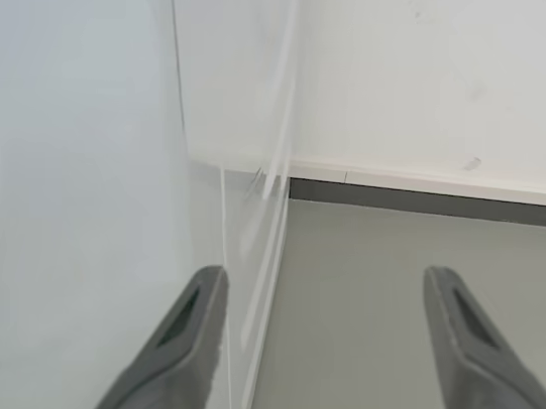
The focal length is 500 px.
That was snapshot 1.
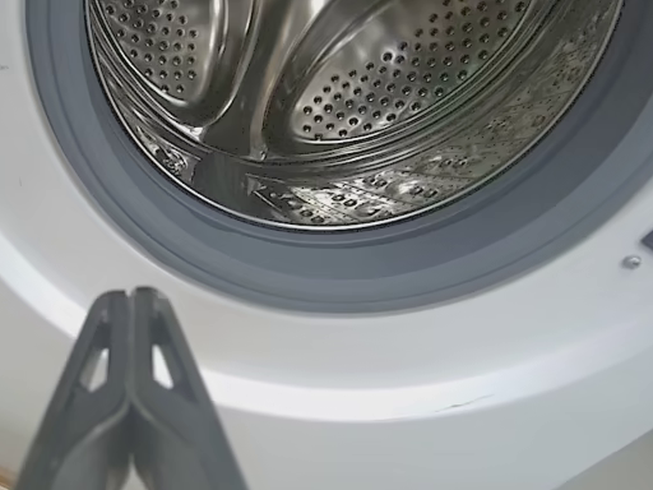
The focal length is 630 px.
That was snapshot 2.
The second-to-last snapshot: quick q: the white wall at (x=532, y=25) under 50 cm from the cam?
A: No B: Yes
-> A
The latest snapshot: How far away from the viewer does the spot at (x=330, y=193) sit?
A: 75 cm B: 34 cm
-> A
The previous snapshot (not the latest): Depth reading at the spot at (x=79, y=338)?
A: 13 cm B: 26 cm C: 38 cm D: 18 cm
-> B
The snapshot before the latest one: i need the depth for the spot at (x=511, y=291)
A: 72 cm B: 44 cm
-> A
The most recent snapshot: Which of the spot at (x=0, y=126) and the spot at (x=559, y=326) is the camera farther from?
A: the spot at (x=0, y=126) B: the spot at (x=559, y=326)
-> B
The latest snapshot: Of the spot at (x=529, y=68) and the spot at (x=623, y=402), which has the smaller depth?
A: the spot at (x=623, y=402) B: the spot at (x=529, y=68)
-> A
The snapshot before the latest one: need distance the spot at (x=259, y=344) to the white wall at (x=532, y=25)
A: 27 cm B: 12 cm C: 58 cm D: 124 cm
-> C
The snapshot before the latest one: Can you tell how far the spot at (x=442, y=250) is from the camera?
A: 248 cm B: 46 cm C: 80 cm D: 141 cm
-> C
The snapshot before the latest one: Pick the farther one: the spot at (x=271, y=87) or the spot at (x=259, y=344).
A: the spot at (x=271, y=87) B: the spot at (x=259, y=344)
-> B
